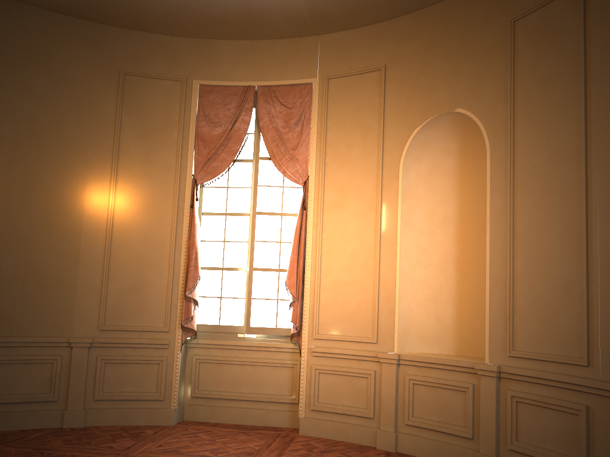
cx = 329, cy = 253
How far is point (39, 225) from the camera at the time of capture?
533 cm

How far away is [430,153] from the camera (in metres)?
5.28

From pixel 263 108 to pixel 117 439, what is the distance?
12.0 ft

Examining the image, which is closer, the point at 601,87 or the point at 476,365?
the point at 601,87

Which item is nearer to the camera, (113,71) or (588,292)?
(588,292)

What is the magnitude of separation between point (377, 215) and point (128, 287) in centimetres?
272

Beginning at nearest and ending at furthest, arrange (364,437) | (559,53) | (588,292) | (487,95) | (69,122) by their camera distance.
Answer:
1. (588,292)
2. (559,53)
3. (487,95)
4. (364,437)
5. (69,122)

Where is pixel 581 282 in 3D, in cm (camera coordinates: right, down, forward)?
(176, 21, 368)

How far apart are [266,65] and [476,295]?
3380mm

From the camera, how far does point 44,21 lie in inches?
216

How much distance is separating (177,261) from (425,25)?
3.51 meters

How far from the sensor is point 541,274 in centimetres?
400

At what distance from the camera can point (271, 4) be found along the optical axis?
5.24 metres

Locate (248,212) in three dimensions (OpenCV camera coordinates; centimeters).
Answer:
(-92, -45, 596)

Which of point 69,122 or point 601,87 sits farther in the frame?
point 69,122

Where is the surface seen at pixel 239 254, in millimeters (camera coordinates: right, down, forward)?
(-1004, 17, 5919)

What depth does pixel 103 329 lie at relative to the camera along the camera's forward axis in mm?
5488

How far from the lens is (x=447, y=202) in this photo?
527 centimetres

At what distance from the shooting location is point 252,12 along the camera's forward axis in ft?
17.7

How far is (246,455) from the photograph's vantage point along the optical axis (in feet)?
14.9

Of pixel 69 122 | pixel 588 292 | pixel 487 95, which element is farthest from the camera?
pixel 69 122

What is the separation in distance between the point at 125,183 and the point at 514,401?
4392mm

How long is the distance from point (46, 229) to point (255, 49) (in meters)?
2.95
